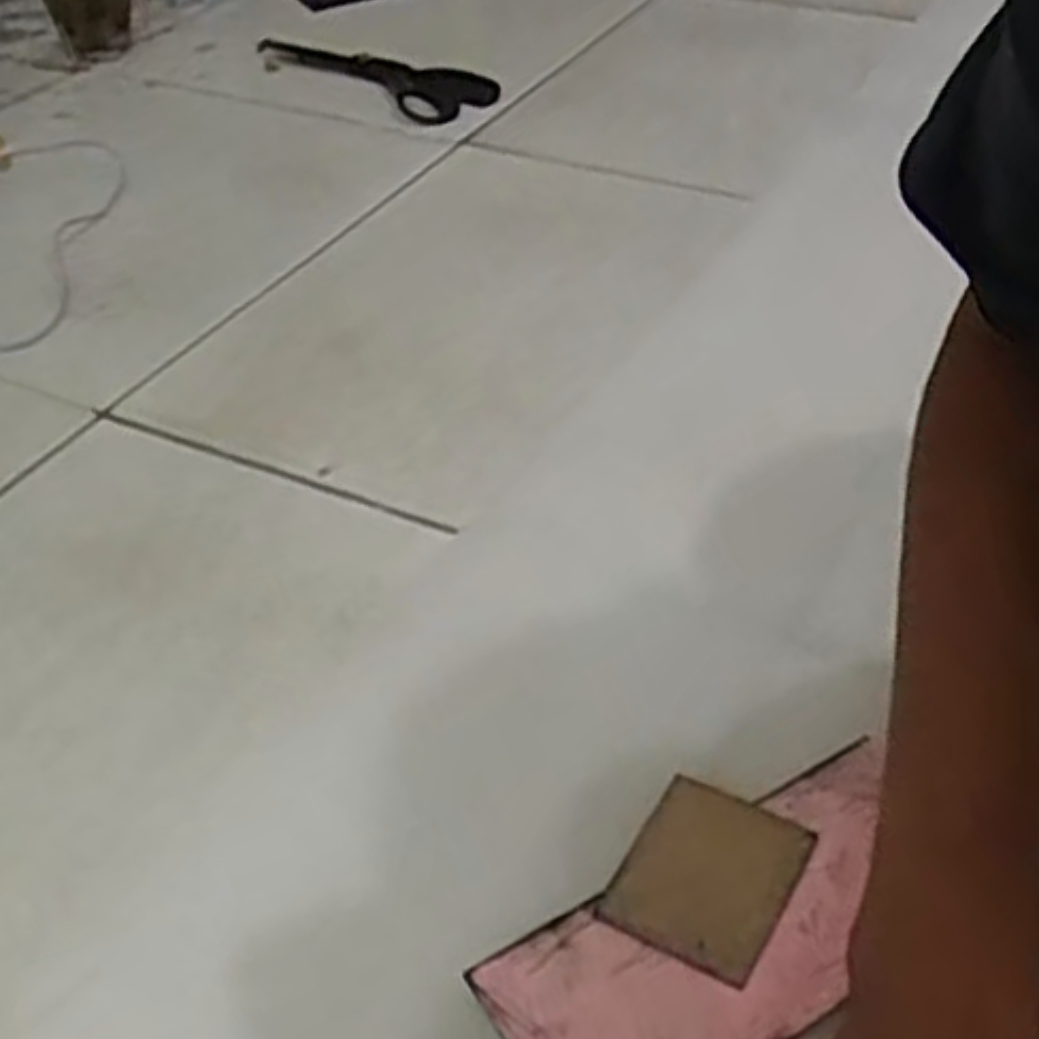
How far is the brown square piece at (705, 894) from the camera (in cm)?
46.3
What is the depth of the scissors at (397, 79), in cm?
110.0
